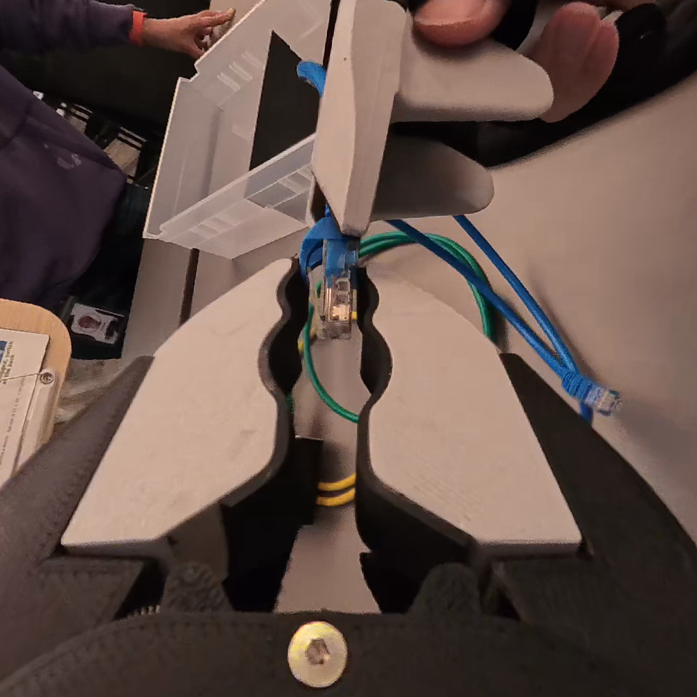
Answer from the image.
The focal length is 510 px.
Q1. Can you tell how far point 446,190 is from the camera?
A1. 163 mm.

Q2. Distance of point 612,223 from the lens?
A2. 291 mm.

Q3. Who's closer to the camera, point 347,26 or point 197,221?
A3. Point 347,26.

